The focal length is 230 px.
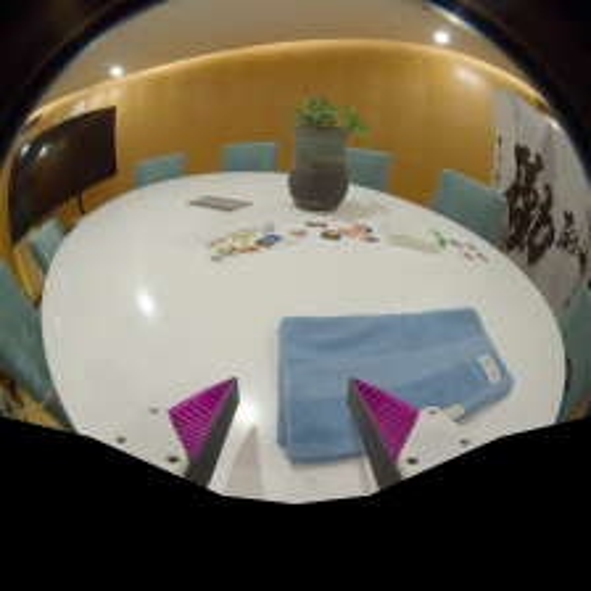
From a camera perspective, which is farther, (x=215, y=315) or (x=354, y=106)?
(x=354, y=106)

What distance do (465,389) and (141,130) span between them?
4.035 m

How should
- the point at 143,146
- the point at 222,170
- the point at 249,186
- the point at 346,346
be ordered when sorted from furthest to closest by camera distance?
the point at 143,146 > the point at 222,170 > the point at 249,186 > the point at 346,346

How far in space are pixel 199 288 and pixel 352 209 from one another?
600 mm

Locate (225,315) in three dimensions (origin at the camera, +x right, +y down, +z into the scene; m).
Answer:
(-0.105, 0.031, 0.333)

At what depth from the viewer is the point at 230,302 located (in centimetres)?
35.6

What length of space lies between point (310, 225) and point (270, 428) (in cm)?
52.7

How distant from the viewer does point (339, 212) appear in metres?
0.723

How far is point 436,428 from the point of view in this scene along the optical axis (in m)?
0.078

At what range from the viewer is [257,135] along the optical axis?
8.330 ft

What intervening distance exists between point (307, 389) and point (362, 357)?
7.8 cm

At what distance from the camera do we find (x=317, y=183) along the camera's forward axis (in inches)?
24.98

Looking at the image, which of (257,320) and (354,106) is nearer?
(257,320)

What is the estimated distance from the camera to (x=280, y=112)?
228.6 cm

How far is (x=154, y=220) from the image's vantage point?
0.700 metres

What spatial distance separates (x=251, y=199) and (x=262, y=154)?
1056 millimetres

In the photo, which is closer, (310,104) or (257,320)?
(257,320)

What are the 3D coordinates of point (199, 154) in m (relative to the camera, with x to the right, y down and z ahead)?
(-1.403, -2.037, 2.677)

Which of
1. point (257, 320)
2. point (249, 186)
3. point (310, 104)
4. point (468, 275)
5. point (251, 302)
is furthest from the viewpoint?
point (249, 186)

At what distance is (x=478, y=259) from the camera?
1.739ft

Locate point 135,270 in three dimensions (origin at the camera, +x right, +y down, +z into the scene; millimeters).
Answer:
(-365, -55, 432)

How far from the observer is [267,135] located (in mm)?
2524

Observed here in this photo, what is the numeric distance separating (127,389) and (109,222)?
3.155 feet
